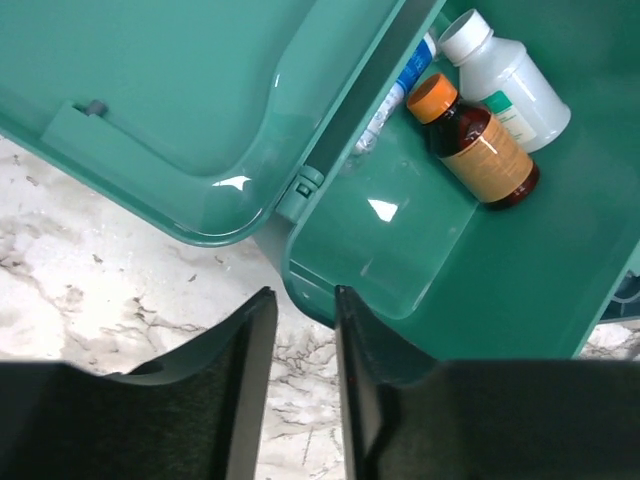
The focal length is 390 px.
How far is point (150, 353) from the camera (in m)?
0.248
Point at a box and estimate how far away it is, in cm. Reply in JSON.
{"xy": [400, 250], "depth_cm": 28.9}
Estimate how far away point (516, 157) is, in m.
0.255
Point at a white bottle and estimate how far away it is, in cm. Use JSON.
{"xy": [505, 75], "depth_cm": 24.5}
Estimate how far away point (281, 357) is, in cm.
27.6
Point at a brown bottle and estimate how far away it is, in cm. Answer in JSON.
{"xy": [475, 145], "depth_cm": 24.7}
